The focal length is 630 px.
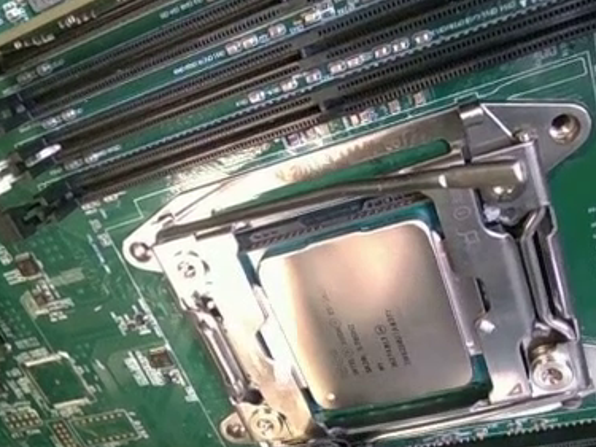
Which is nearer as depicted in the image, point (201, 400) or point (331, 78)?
point (331, 78)

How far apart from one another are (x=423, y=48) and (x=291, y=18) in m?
0.025

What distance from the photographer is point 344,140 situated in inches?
4.96

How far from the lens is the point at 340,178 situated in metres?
0.129

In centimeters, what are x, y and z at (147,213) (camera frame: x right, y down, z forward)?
(-3.4, -0.2, 14.3)

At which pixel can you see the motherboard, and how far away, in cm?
(108,350), 16.3 cm

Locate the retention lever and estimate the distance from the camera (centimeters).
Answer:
(377, 186), 12.5 centimeters

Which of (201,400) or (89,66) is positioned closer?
(89,66)

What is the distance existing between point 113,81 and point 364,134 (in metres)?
0.052

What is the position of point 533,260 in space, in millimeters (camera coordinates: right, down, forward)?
(47, 7, 124)

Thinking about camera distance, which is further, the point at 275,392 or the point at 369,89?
the point at 275,392

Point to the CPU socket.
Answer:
[377,279]

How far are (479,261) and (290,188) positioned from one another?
0.135 ft

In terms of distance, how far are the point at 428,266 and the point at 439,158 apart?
2.2cm

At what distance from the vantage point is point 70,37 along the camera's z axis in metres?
0.125

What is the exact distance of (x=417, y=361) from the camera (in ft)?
0.445

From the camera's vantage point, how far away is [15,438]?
7.30 inches

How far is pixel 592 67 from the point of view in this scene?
0.371 ft

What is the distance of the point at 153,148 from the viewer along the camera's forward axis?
0.438 ft

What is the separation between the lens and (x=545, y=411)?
143 millimetres
